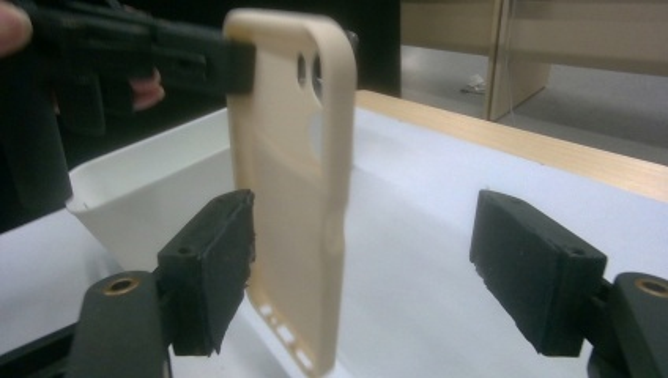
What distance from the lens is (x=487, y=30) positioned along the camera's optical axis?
5.262 feet

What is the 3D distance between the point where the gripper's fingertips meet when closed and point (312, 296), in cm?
6.4

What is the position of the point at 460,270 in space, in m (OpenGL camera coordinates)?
(0.102, -0.064, -0.272)

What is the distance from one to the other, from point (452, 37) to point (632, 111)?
0.95 m

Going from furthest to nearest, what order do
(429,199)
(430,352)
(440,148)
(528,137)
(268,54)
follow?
(528,137) → (440,148) → (429,199) → (430,352) → (268,54)

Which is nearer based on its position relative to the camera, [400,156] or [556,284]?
[556,284]

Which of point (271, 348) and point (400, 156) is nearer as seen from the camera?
point (271, 348)

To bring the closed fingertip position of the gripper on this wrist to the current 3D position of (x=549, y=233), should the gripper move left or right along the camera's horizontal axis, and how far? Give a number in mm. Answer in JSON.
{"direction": "right", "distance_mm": 38}

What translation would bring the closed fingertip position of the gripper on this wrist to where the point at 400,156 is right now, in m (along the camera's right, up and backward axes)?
(0.074, 0.046, -0.306)

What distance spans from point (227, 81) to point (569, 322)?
0.459 feet

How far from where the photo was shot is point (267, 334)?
0.25 meters

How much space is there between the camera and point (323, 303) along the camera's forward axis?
153mm

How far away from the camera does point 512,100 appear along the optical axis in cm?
186.7

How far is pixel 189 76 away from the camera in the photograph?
144mm

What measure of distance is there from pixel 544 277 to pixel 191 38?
14.6cm

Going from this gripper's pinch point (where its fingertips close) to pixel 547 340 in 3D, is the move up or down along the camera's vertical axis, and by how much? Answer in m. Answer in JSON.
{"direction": "down", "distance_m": 0.026}

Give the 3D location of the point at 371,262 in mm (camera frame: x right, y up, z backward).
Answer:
(32, -62, -293)

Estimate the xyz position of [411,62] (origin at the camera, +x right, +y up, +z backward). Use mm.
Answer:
(641, 1034, -2784)

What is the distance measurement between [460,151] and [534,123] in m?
1.63

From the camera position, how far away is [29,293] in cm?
32.7

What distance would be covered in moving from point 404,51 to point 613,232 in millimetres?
3054

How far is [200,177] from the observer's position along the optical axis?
11.62 inches

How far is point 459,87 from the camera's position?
2.26 metres

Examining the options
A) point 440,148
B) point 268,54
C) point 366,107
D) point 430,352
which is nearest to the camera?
point 268,54

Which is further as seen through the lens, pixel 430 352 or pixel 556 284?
pixel 430 352

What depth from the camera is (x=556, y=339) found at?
0.07 metres

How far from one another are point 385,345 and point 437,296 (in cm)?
5.5
